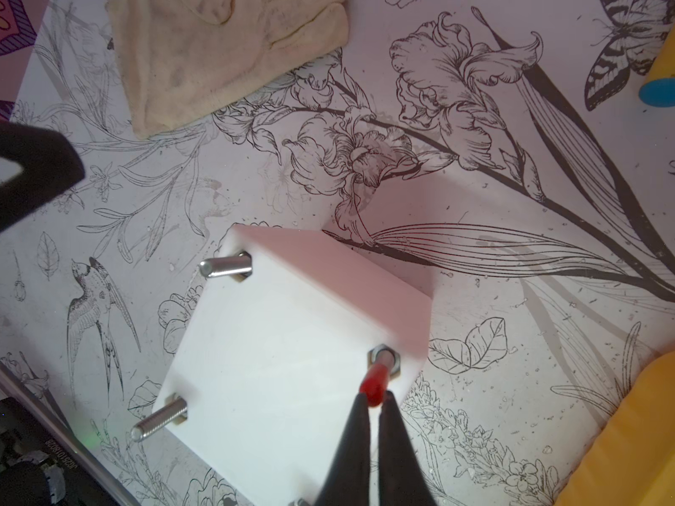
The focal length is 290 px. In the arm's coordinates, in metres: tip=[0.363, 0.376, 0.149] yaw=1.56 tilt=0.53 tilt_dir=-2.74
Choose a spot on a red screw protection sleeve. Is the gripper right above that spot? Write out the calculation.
Red screw protection sleeve: pixel (375, 384)
Where the gripper would land: (387, 379)
Offset right in the picture ≈ 0.000 m
Offset up in the picture ≈ 0.007 m
Picture right, in the arm's axes = (cos(yaw), sin(yaw)) = (cos(1.56), sin(1.56)) = (0.011, 1.000)
Picture up, in the arm's axes = (-sin(yaw), cos(yaw)) = (-1.000, 0.011)
Move = offset right · picture right + offset up · picture up = 0.000 · (0.011, 1.000) + 0.007 · (-1.000, 0.011) = (-0.007, 0.000) m
Goal = tip + move = (0.363, 0.376) + (-0.007, 0.000) = (0.356, 0.376) m
Length of the move = √((-0.007)² + 0.000²) = 0.007 m
Lined up (within 0.02 m)? 0.007 < 0.02, so yes
